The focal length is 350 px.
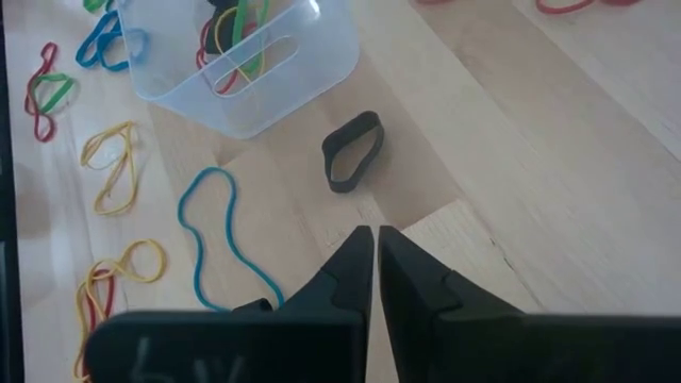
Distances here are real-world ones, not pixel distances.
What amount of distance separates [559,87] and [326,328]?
0.729ft

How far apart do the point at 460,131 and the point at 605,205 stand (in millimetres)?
85

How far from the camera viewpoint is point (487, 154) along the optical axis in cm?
20.3

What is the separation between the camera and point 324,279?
0.07 metres

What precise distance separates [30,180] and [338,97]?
342mm

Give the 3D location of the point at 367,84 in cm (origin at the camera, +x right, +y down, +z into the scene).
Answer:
(1.9, -7.5, 24.4)

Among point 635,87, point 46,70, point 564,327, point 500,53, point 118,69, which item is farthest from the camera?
point 46,70

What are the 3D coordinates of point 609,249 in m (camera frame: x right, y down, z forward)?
(0.134, 0.029, 0.171)

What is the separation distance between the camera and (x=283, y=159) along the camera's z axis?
0.25 meters

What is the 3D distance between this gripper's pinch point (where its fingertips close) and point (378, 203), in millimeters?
110

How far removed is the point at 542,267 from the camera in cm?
17.8

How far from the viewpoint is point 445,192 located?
0.21 meters

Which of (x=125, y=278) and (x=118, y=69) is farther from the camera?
(x=118, y=69)

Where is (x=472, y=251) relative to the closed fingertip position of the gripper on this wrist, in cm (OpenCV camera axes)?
(6.3, 1.6, 8.3)

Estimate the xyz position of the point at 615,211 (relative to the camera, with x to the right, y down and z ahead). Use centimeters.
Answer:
(14.0, 1.1, 17.4)

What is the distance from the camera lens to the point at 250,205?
9.87 inches

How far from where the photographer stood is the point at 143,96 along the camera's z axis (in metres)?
0.20

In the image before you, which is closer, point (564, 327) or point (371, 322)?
point (564, 327)

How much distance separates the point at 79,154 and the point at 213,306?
0.23 metres

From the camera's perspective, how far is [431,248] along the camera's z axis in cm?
20.0

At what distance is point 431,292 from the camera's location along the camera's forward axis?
2.61 inches

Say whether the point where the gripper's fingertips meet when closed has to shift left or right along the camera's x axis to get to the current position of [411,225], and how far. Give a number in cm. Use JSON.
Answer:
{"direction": "right", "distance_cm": 3.2}

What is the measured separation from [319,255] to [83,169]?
0.868ft

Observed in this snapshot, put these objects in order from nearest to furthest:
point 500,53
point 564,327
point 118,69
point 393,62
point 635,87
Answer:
point 564,327 < point 635,87 < point 500,53 < point 393,62 < point 118,69

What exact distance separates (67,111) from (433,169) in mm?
388

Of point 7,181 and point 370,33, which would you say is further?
point 7,181

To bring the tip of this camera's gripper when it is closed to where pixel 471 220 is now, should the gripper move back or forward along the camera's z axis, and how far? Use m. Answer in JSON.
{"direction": "forward", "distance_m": 0.087}
